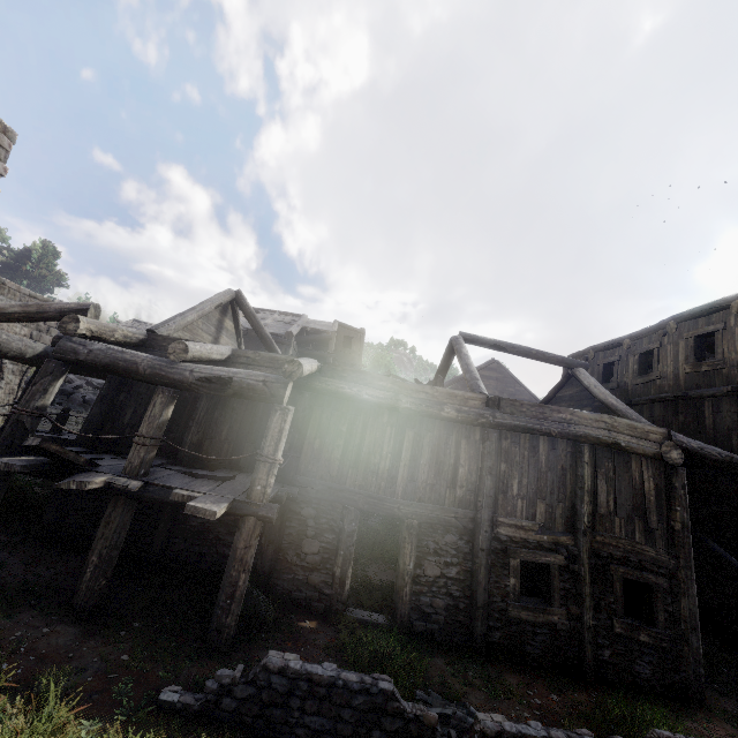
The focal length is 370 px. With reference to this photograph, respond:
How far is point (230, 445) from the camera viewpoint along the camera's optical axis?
8945 mm

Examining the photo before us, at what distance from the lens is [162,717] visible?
4.48m

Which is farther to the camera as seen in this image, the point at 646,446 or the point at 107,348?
the point at 646,446

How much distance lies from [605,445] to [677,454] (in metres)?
1.73

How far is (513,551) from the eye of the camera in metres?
8.59

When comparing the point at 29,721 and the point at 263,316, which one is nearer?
the point at 29,721

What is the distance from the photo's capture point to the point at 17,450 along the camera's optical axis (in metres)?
6.71

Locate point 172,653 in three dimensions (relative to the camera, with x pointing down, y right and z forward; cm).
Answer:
(442, -306, 574)

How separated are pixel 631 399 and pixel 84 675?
56.6ft

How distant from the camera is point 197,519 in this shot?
8602 mm

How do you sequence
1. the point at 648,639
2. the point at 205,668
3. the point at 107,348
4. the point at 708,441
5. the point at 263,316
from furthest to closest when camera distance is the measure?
the point at 263,316 → the point at 708,441 → the point at 648,639 → the point at 107,348 → the point at 205,668

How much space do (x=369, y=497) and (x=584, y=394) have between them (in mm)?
9263

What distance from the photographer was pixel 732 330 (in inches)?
437

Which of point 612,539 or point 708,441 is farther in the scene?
point 708,441

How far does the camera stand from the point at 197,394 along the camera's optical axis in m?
9.20

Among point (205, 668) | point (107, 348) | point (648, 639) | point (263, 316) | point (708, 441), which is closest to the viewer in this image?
point (205, 668)

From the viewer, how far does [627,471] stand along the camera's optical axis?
30.4ft

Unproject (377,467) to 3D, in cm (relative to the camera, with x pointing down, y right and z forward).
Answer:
(241, 21, 901)

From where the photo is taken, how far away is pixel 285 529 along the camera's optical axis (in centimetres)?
862

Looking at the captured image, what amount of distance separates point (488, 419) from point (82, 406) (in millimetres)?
22223

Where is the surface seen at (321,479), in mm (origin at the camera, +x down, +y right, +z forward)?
(2646, -1150, 8867)

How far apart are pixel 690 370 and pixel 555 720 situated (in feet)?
36.6

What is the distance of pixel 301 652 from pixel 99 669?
10.1ft
